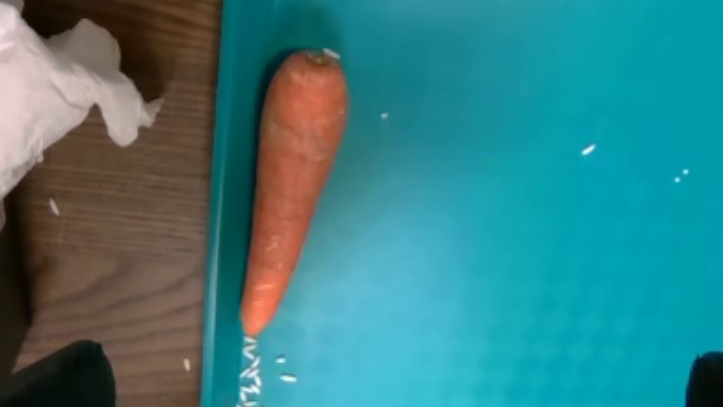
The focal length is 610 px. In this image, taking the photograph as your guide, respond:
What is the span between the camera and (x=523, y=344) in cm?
29.4

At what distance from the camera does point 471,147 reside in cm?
24.5

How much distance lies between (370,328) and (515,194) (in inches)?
3.60

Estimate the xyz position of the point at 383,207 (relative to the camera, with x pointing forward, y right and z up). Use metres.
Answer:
(0.256, 0.010, -0.001)

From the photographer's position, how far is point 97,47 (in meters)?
0.203

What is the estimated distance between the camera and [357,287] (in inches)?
10.80

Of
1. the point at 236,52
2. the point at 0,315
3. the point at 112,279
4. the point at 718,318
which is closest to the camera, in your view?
the point at 236,52

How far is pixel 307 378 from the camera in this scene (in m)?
0.296

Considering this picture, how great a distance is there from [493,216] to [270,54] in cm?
11.5

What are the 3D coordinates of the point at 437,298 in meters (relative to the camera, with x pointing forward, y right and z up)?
(0.279, 0.035, -0.043)

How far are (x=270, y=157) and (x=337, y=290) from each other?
0.081m

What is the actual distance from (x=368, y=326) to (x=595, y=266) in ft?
0.355

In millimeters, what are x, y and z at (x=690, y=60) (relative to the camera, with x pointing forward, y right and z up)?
(232, 133, 58)

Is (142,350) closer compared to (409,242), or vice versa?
(409,242)

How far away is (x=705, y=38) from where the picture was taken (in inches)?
8.95

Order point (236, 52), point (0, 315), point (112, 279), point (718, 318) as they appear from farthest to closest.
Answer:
point (718, 318)
point (112, 279)
point (0, 315)
point (236, 52)

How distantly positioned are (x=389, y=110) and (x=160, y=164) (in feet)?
0.310

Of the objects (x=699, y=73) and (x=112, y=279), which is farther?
(x=112, y=279)

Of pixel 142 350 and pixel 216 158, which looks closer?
pixel 216 158

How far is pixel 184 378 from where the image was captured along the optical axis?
299mm

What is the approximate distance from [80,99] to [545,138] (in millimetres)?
171

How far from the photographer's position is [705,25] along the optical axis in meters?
0.225

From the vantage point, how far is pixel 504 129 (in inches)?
9.54
